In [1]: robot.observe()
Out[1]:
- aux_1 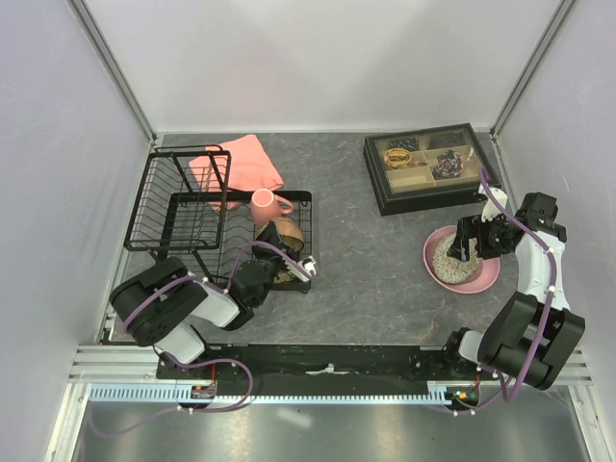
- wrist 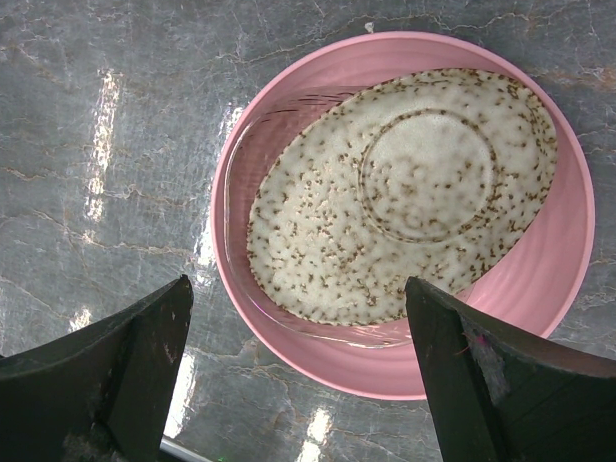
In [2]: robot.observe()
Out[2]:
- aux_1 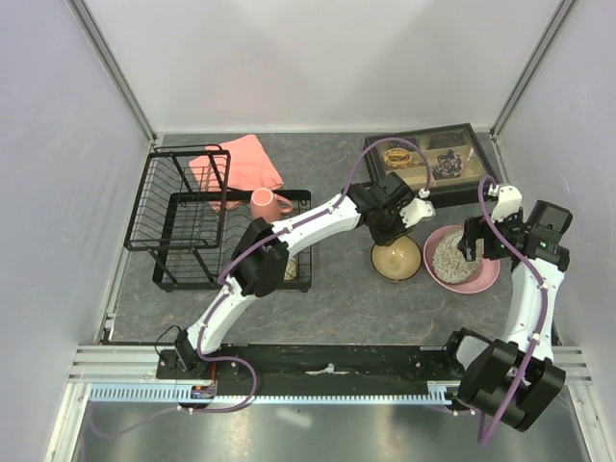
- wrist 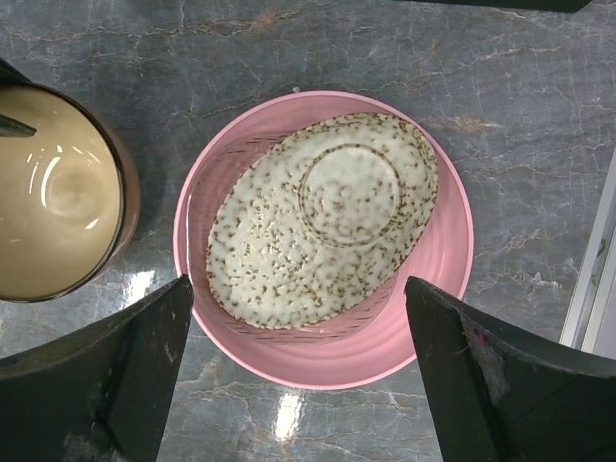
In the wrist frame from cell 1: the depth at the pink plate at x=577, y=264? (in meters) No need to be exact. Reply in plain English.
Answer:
Relative to the camera, the pink plate at x=577, y=264 sits at a depth of 0.19m.
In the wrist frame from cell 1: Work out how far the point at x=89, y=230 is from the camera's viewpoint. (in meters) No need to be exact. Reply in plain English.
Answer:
Looking through the camera, the point at x=89, y=230 is about 0.29m away.
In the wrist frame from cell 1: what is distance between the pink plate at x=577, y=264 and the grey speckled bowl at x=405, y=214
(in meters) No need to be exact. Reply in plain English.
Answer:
From the pink plate at x=577, y=264 to the grey speckled bowl at x=405, y=214 it is 0.09m.
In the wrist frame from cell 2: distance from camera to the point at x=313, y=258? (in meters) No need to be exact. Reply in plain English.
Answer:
The point at x=313, y=258 appears at a camera distance of 0.26m.
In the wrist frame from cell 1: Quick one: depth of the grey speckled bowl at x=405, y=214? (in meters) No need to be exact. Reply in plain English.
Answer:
The distance between the lens and the grey speckled bowl at x=405, y=214 is 0.20m.
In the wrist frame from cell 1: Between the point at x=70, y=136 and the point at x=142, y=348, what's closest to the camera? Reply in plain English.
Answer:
Of the point at x=142, y=348 and the point at x=70, y=136, the one nearer the lens is the point at x=142, y=348.
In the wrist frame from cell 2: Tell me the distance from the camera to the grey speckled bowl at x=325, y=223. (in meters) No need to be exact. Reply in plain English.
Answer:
The grey speckled bowl at x=325, y=223 has a depth from the camera of 0.26m.
